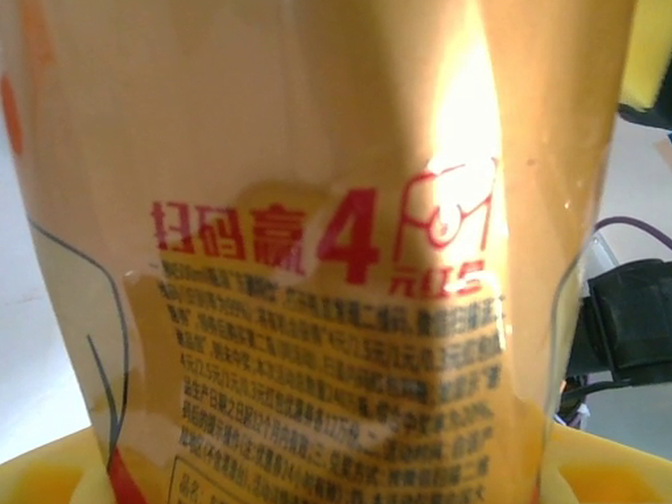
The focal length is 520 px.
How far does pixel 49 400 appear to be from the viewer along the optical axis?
0.20 metres

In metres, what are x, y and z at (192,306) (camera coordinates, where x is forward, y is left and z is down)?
(0.060, 0.017, 0.006)

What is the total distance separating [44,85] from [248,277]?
3.2cm

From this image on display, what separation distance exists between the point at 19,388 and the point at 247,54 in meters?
0.19

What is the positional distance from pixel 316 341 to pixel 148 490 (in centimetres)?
3.0

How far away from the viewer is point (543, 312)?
0.207 ft

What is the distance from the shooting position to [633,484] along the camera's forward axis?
0.07 metres

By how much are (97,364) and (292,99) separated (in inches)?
1.76

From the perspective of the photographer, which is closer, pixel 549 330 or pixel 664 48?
pixel 549 330

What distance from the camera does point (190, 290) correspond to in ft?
0.20

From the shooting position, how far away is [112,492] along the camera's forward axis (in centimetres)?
6.5

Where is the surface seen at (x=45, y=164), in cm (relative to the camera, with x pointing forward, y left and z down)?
(6.2, 3.5, -1.1)

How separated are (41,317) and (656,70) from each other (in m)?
0.22

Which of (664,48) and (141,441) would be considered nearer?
(141,441)

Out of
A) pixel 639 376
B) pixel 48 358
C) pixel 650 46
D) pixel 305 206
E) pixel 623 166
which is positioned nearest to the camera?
pixel 305 206

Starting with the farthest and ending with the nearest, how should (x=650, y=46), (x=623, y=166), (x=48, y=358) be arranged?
1. (x=623, y=166)
2. (x=48, y=358)
3. (x=650, y=46)

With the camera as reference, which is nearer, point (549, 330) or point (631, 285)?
point (549, 330)

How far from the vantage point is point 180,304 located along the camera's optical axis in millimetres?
61

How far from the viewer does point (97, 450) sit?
7.5cm

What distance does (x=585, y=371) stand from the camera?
41.6 cm

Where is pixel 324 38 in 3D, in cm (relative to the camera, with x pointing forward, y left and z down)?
(4.9, 0.1, -2.0)

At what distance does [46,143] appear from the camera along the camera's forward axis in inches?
2.38
